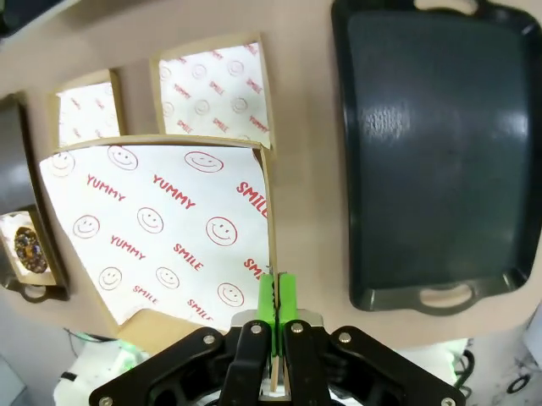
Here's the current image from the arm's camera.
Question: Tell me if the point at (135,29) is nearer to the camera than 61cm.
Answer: yep

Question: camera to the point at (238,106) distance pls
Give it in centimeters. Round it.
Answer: 34

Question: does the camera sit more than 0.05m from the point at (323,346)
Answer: yep

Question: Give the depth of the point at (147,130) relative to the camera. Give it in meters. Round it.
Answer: 0.37

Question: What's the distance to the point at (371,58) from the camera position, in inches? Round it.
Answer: 12

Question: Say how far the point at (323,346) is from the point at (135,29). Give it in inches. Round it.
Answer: 16

